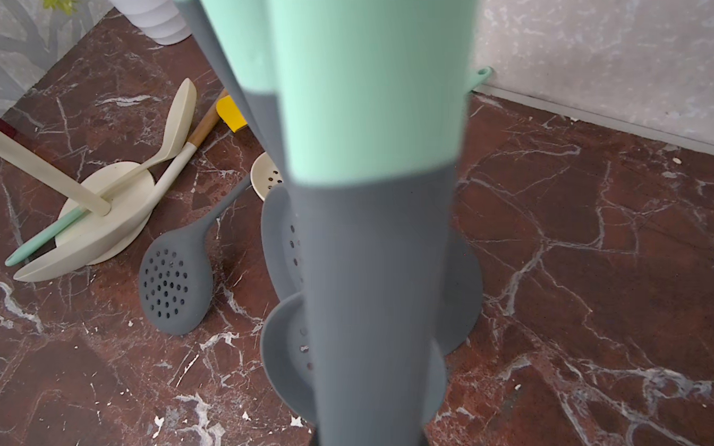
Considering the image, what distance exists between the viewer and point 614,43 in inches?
13.54

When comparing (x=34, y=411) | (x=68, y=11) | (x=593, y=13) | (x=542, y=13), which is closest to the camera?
(x=593, y=13)

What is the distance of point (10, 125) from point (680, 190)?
92.9 centimetres

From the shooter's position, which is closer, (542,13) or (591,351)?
(591,351)

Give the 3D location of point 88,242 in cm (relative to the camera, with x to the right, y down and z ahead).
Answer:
(-28.0, 1.8, 38.3)

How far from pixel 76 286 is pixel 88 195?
104 millimetres

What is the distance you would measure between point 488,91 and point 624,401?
32.5 centimetres

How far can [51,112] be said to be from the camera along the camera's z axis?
593 millimetres

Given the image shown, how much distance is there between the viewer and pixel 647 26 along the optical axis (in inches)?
12.50

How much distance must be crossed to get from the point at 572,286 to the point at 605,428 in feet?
0.346

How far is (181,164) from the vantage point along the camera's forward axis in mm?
471

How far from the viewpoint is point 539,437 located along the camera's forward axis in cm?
29.4

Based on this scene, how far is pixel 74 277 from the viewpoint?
450 mm

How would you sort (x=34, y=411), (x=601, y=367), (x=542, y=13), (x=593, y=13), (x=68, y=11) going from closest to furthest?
(x=601, y=367) < (x=593, y=13) < (x=542, y=13) < (x=34, y=411) < (x=68, y=11)

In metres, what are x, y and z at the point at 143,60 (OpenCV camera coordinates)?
(-0.362, -0.257, 0.601)

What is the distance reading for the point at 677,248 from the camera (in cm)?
32.5

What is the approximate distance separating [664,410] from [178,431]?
1.376 ft

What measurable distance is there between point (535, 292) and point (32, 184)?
682mm

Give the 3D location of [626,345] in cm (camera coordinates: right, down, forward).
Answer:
(22.9, 9.6, 30.5)

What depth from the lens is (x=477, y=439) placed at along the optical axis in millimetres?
302

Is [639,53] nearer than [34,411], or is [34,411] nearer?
[639,53]

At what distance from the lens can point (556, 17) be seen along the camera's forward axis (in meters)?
0.353

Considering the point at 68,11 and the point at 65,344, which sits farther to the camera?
the point at 68,11
